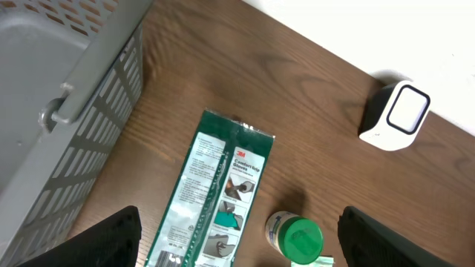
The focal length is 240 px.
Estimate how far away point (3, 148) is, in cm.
33.6
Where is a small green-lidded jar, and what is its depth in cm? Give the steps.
Pixel: (294, 236)
Edges: (266, 223), (321, 251)
Apparent size = sqrt((321 - 266)^2 + (251 - 223)^2) = 62 px
Actual size: about 9.7 cm
Depth = focal length * actual size / apparent size = 240 * 9.7 / 62 = 37.5 cm
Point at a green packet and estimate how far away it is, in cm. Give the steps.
Pixel: (198, 236)
Edges: (174, 187), (249, 215)
Apparent size = sqrt((249 - 174)^2 + (215 - 187)^2) = 80 px
Actual size: about 13.6 cm
Depth = focal length * actual size / apparent size = 240 * 13.6 / 80 = 40.8 cm
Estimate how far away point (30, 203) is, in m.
0.154
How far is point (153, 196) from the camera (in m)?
0.393
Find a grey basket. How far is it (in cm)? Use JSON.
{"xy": [86, 30], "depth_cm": 35.9}
